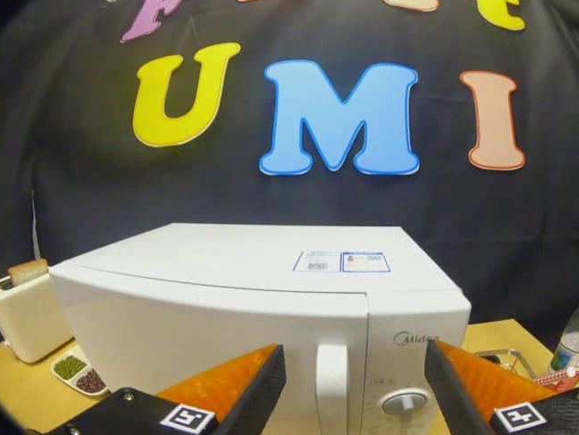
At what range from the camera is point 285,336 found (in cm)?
16.1

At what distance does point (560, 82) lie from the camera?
1.436 feet

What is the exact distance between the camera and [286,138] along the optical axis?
617 millimetres

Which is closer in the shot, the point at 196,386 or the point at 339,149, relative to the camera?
the point at 196,386

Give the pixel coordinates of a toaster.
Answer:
(25,312)

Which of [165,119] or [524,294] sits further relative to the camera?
[165,119]

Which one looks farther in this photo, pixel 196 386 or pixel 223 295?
pixel 223 295

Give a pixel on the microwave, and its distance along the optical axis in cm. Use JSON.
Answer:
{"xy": [241, 328], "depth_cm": 16.5}

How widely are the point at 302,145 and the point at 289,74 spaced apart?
202 mm

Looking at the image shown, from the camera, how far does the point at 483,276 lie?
53.6 centimetres

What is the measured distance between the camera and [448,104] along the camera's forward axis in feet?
1.793

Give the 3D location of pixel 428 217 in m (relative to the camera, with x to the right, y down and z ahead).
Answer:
(0.293, -0.001, 0.574)

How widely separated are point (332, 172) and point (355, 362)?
1.647 feet

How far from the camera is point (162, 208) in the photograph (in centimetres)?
67.2

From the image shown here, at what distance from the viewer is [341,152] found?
60.1cm

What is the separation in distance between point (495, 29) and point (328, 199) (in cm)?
73.5

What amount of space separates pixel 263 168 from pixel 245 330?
0.506m

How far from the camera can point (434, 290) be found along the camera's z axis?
161 millimetres

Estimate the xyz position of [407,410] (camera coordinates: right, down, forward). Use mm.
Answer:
(76, 161, 156)
